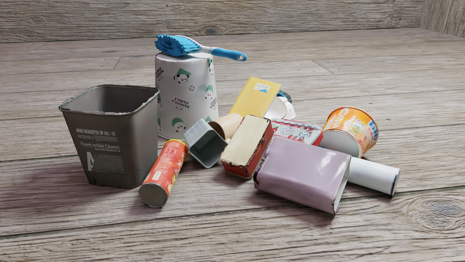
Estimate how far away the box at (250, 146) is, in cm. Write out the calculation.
Opposite edges: (261, 117), (232, 174)
Physical size across the line of sight ≈ 17.1 cm
Size in pixels = √((261 − 232)² + (174 − 117)²) = 64 px
Focal length ≈ 330 px
Depth = focal length × physical size / size in pixels = 330 × 17.1 / 64 = 88.2 cm
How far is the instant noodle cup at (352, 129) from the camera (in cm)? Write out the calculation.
Opposite edges: (325, 123), (377, 139)
Physical size across the line of sight ≈ 15.1 cm
Size in pixels = √((377 − 325)² + (139 − 123)²) = 54 px
Depth = focal length × physical size / size in pixels = 330 × 15.1 / 54 = 92.3 cm
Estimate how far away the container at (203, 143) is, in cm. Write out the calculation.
Opposite edges: (188, 129), (219, 159)
Physical size across the line of sight ≈ 12.3 cm
Size in pixels = √((219 − 188)² + (159 − 129)²) = 43 px
Depth = focal length × physical size / size in pixels = 330 × 12.3 / 43 = 94.4 cm
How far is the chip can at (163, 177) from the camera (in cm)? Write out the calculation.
Opposite edges: (182, 141), (146, 204)
Physical size across the line of sight ≈ 18.4 cm
Size in pixels = √((182 − 146)² + (204 − 141)²) = 73 px
Depth = focal length × physical size / size in pixels = 330 × 18.4 / 73 = 83.2 cm
